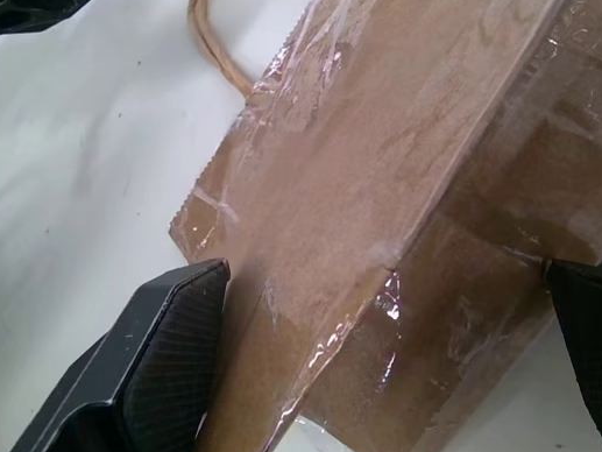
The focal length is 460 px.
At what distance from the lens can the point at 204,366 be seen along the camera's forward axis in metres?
0.083

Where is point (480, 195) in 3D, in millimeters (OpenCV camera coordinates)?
(34, -6, 85)

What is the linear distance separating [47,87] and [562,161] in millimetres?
267

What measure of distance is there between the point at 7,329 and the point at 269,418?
194 millimetres

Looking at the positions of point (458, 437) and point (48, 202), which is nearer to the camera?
point (458, 437)

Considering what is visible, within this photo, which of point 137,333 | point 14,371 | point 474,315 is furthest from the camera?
point 14,371

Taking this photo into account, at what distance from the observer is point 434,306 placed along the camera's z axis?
0.090 meters

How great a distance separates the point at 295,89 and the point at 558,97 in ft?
0.249

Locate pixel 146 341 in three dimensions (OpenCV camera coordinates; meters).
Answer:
(-0.021, 0.016, 0.064)

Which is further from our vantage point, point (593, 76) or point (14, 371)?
point (14, 371)

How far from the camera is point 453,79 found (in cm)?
7.4

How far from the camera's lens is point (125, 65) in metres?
0.230

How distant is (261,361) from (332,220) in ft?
0.090

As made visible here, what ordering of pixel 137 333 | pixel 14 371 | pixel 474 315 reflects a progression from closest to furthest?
pixel 137 333
pixel 474 315
pixel 14 371

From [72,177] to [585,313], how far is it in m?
0.218

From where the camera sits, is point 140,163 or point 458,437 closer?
point 458,437

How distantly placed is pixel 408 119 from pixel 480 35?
0.68 inches

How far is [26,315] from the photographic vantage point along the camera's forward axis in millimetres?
208

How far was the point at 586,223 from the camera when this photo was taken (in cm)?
9.0

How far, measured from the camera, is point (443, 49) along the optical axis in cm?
8.1

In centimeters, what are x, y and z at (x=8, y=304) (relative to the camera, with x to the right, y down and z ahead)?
(-13.5, 3.7, 21.6)

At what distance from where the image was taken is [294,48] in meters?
0.154

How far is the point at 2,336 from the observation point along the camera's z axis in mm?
211
